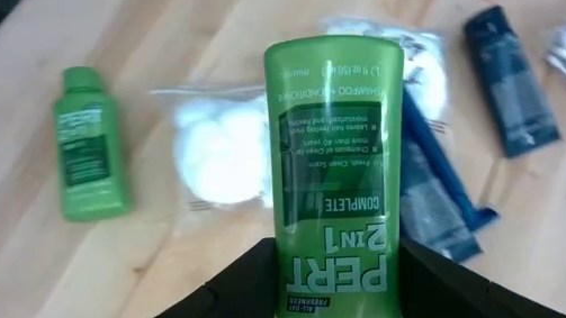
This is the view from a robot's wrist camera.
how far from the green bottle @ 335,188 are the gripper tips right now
1.2 inches
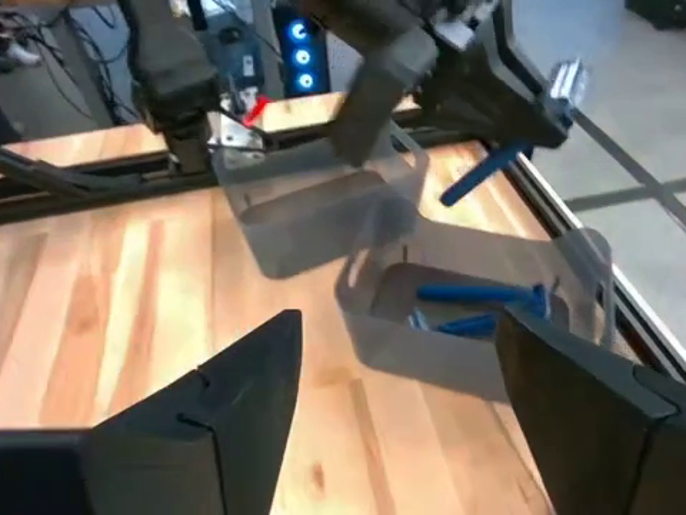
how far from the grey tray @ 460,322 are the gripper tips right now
12.5 inches
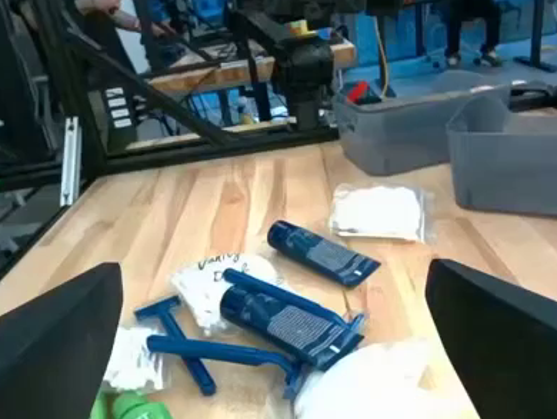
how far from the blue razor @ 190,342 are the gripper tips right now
9.1 inches
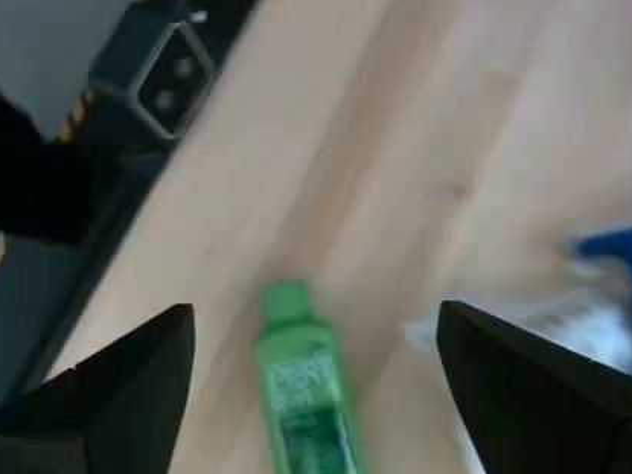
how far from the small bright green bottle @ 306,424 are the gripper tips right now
3.8 inches
